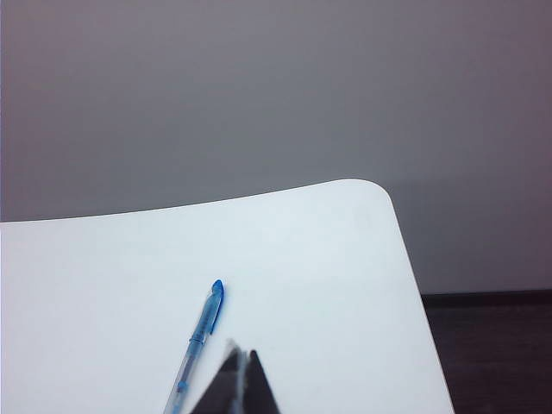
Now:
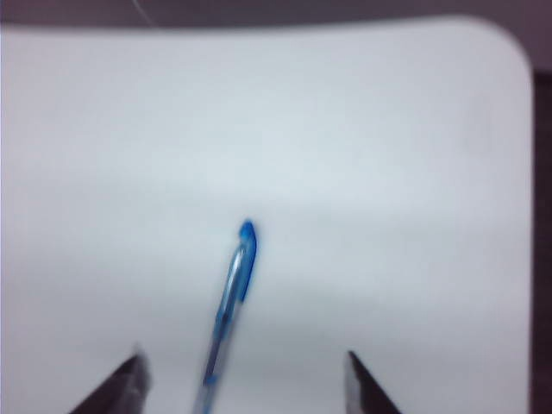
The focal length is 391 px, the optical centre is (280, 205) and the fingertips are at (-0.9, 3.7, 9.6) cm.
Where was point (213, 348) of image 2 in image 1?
[187, 362]
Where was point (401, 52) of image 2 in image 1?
[310, 197]
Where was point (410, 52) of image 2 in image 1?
[316, 196]
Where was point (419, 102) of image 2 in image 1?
[323, 215]
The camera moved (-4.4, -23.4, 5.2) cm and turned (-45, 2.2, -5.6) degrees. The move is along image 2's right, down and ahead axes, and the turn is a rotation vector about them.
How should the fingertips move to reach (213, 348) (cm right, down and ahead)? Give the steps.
In image 1: (187, 362)
Lens distortion: small
Without the rotation = (187, 362) rotated by (45, -2.2, 5.6) degrees = (169, 27)
Parallax in y = 27 − 348 = -321 px
Pixels from centre = 27 − 205 = -178 px
Depth = (focal length × move down − pixels from centre × move ahead) ÷ parallax = (391 × (-23.4) − (-178) × 5.2) ÷ (-321) = (-9149.4 − (-925.6)) ÷ (-321) = -8223.8 ÷ (-321) = 25.6 cm
Right of the camera = (x − centre x) × depth ÷ focal length = (213 − 280) × 25.6 ÷ 391 = -4.4 cm
Down from the camera = (y − centre y) × depth ÷ focal length = (348 − 205) × 25.6 ÷ 391 = 9.4 cm
From the fingertips = (right, down, depth) − fingertips = (-4.4, 9.4, 25.6) − (-0.9, 3.7, 9.6) = (-3.5, 5.7, 16.0) cm
Would the fingertips close on that exact spot? no
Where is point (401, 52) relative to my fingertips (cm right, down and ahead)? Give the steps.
In image 1: (310, 197)
Lens distortion: small
Without the rotation = (310, 197) rotated by (45, -2.2, 5.6) degrees = (325, -196)
Parallax in y = -196 − 52 = -248 px
Pixels from centre = -196 − 205 = -401 px
Depth = (focal length × move down − pixels from centre × move ahead) ÷ parallax = (391 × (-23.4) − (-401) × 5.2) ÷ (-248) = (-9149.4 − (-2085.2)) ÷ (-248) = -7064.2 ÷ (-248) = 28.5 cm
Right of the camera = (x − centre x) × depth ÷ focal length = (401 − 280) × 28.5 ÷ 391 = 8.8 cm
Down from the camera = (y − centre y) × depth ÷ focal length = (52 − 205) × 28.5 ÷ 391 = -11.2 cm
From the fingertips = (right, down, depth) − fingertips = (8.8, -11.2, 28.5) − (-0.9, 3.7, 9.6) = (9.7, -14.9, 18.9) cm
Would the fingertips close on that exact spot? no
